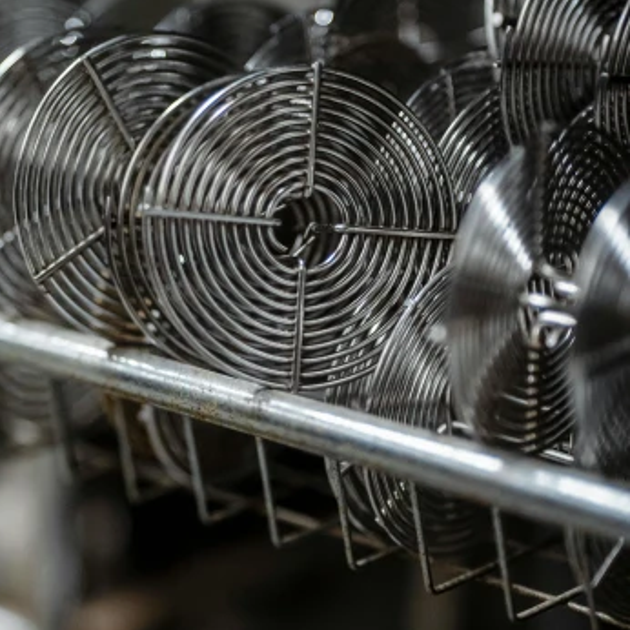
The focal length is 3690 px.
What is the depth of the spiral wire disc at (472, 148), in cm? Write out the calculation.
Edges: (494, 87), (460, 209)
Actual size ≈ 3.4 cm
Apparent size = √((494 - 460)² + (209 - 87)²) = 127 px
Depth = focal length × actual size / apparent size = 3690 × 3.4 / 127 = 98.8 cm
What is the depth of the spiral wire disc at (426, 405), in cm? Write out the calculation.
Edges: (426, 285), (471, 567)
Actual size ≈ 7.4 cm
Apparent size = √((471 - 426)² + (567 - 285)²) = 286 px
Depth = focal length × actual size / apparent size = 3690 × 7.4 / 286 = 95.5 cm
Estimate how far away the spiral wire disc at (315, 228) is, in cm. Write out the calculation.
Edges: (303, 67), (303, 393)
Actual size ≈ 8.4 cm
Apparent size = 393 - 67 = 326 px
Depth = focal length × actual size / apparent size = 3690 × 8.4 / 326 = 95.1 cm
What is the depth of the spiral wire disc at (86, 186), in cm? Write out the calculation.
Edges: (158, 30), (67, 324)
Actual size ≈ 8.2 cm
Apparent size = √((158 - 67)² + (324 - 30)²) = 308 px
Depth = focal length × actual size / apparent size = 3690 × 8.2 / 308 = 98.2 cm
